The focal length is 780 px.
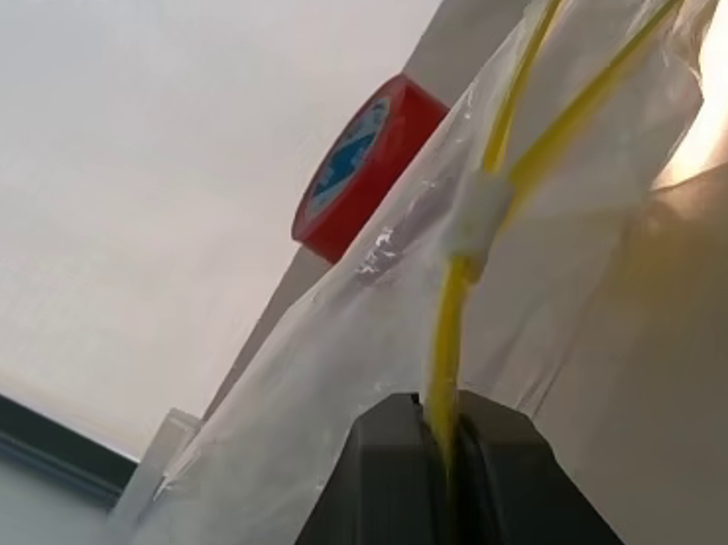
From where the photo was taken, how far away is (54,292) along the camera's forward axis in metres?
0.78

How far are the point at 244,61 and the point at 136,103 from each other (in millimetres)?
118

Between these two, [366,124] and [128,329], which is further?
[128,329]

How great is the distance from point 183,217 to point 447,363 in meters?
0.76

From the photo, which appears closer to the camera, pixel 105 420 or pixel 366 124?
pixel 366 124

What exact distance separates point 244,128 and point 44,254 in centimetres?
24.1

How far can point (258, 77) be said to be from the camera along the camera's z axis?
2.723ft

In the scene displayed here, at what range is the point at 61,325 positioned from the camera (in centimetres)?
79.1

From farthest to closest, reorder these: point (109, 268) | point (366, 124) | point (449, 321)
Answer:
point (109, 268), point (366, 124), point (449, 321)

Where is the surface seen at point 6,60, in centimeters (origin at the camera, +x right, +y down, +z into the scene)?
(-33.4, -19.8, 74.4)

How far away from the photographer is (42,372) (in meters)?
0.79

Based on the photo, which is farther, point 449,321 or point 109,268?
point 109,268

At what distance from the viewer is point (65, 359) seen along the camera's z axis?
0.80m

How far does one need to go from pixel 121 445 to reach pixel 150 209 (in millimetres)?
255

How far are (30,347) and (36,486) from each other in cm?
14.4

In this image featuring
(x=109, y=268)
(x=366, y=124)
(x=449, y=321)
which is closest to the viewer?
(x=449, y=321)

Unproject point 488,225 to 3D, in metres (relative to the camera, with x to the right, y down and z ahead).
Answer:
(0.015, -0.006, 0.096)

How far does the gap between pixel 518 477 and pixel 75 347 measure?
79.3cm

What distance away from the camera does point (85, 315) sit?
79.8cm

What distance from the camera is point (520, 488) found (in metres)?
0.07

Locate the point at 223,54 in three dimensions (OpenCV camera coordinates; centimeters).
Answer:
(-14.3, -21.9, 81.1)

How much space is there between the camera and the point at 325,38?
85.5 centimetres

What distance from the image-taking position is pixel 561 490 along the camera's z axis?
7.2 cm
